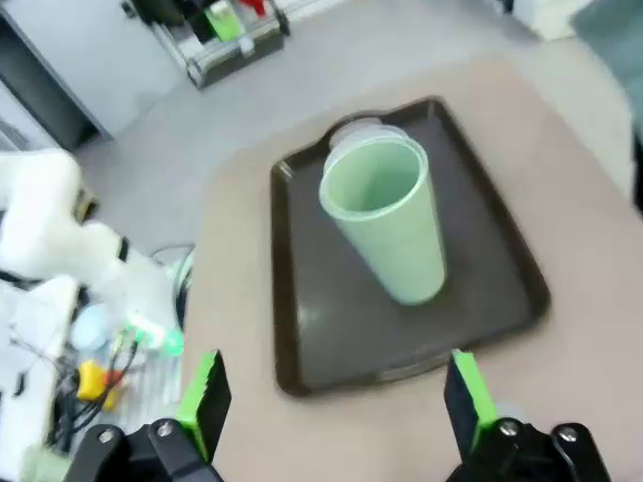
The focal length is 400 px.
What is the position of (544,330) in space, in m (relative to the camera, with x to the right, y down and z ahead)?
(0.211, 0.084, 0.337)

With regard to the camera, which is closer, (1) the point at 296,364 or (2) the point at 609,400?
(2) the point at 609,400

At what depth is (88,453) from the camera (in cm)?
7.9

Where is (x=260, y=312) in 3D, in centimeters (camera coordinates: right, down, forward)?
(-7.8, 9.0, 50.3)

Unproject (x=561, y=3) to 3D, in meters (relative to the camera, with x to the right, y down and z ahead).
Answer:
(1.316, -1.325, 1.684)

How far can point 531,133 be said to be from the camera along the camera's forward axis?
0.483m

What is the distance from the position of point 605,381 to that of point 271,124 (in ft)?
8.125

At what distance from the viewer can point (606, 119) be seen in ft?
4.715

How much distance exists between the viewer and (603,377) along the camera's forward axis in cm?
28.3

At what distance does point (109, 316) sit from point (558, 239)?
2.476 feet

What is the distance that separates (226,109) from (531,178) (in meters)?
2.868

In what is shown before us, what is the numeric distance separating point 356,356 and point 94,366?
59.1 cm

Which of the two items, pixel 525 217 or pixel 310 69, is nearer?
pixel 525 217

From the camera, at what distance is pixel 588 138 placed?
1.434 meters

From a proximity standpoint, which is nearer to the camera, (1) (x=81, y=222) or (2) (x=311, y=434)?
(2) (x=311, y=434)

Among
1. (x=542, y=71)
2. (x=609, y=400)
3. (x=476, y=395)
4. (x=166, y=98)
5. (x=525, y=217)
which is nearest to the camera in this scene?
(x=476, y=395)

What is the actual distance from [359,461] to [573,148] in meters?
0.445

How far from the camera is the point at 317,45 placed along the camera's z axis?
2.991 meters

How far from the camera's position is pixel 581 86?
5.265 feet

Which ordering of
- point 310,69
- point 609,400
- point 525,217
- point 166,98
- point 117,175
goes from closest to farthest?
point 609,400, point 525,217, point 310,69, point 117,175, point 166,98

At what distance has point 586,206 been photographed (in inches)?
15.26

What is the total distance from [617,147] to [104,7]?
13.269 ft

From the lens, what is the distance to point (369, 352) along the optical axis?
0.402 meters
